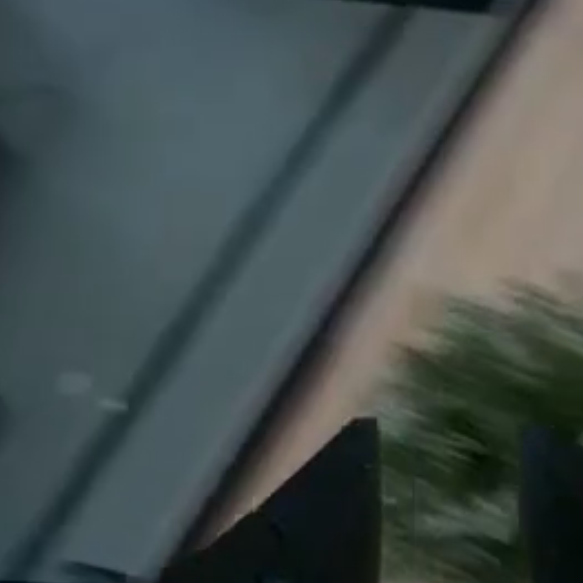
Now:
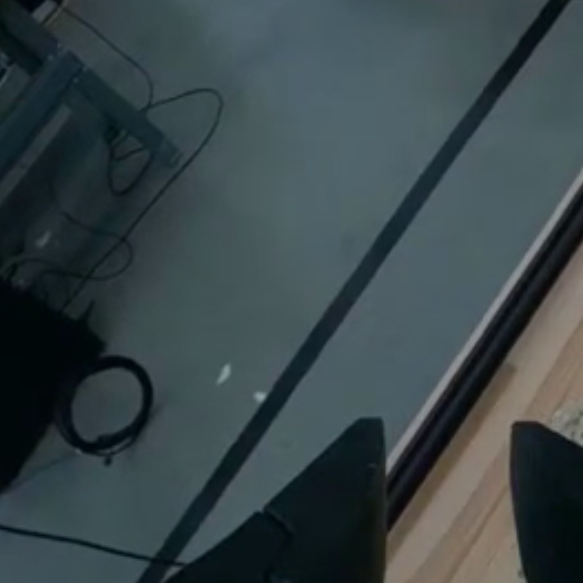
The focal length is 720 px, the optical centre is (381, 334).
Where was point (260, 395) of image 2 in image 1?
[109, 404]
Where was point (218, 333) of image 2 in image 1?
[64, 341]
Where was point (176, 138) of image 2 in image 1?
[10, 137]
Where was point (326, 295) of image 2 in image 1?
[178, 298]
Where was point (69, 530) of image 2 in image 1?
out of view
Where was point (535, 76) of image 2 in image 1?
[380, 81]
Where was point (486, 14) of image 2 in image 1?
[328, 19]
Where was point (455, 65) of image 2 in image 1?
[303, 68]
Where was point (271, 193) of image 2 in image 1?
[118, 195]
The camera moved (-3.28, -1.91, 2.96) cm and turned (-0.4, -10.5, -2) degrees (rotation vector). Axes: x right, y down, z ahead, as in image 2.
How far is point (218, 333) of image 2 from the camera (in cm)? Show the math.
Same point in image 1: (64, 341)
Lens distortion: small
Without the rotation = (64, 341) rotated by (0.4, 10.5, 2) degrees = (211, 328)
Parallax in x = 211 - 218 = -7 px, too small to triangulate
Estimated depth ≈ 225.4 cm
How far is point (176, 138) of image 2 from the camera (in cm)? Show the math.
Same point in image 1: (10, 137)
Lens distortion: small
Without the rotation = (10, 137) rotated by (0.4, 10.5, 2) degrees = (170, 136)
Parallax in x = 170 - 176 = -6 px, too small to triangulate
Estimated depth ≈ 299.3 cm
